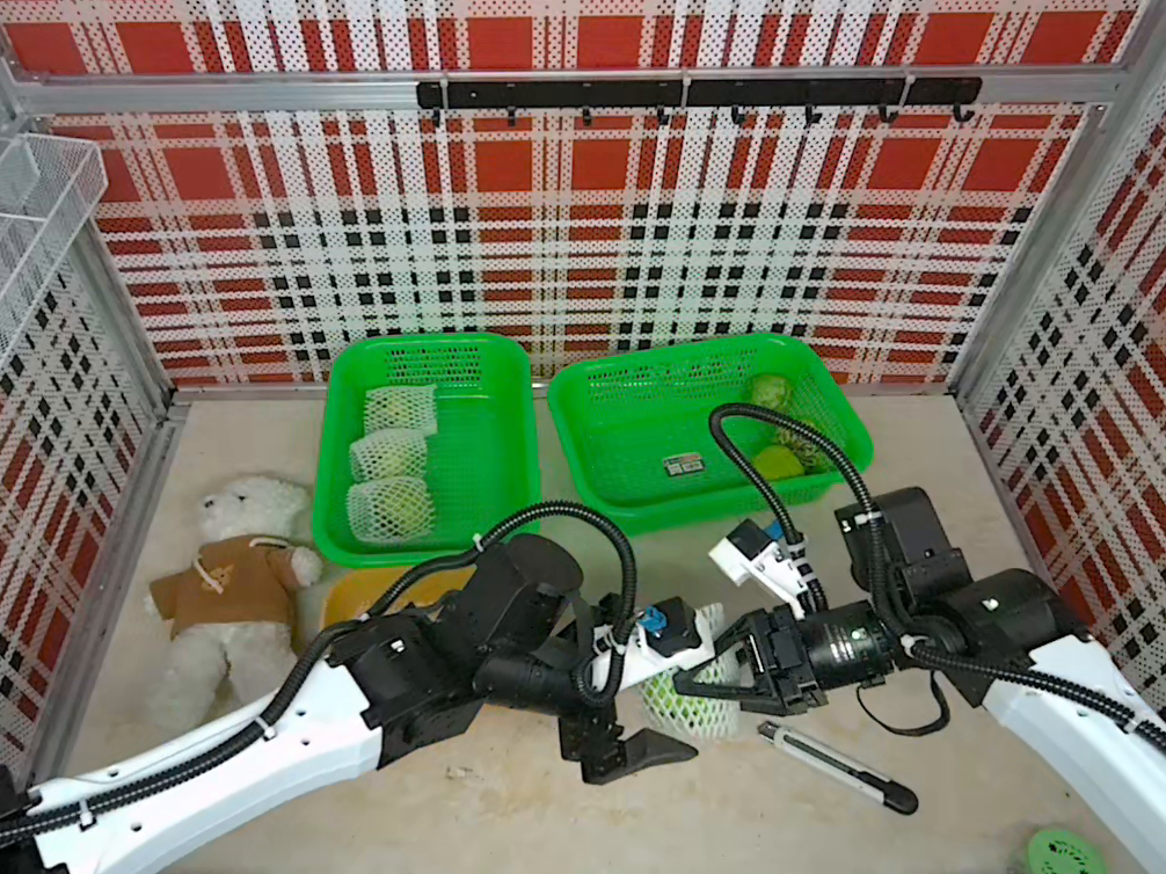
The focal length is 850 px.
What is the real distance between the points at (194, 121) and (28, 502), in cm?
47.0
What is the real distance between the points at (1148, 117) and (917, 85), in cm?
26.1
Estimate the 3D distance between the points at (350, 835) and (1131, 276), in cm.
102.6
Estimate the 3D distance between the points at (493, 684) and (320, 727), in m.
0.132
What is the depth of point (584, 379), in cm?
114.2
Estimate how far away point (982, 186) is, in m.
1.025
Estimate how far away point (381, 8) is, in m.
0.862
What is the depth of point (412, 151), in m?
0.991
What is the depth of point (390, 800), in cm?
86.7
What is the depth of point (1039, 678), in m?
0.493
